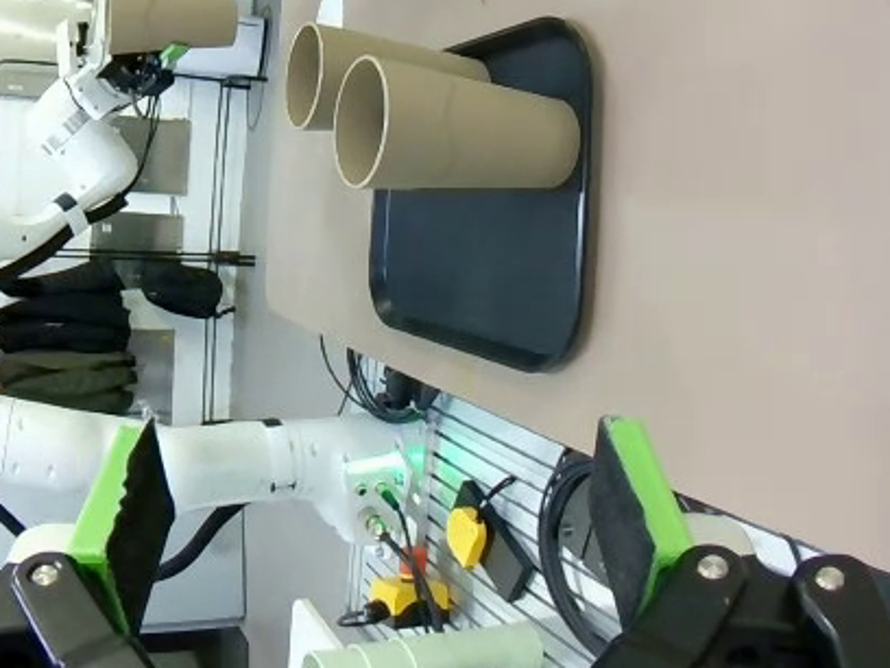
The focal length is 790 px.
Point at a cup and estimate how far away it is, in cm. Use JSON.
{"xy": [415, 129], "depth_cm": 47.9}
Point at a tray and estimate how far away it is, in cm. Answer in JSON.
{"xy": [478, 271], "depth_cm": 65.8}
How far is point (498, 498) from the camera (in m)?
0.857
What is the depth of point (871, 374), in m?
0.322
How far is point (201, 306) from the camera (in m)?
4.162
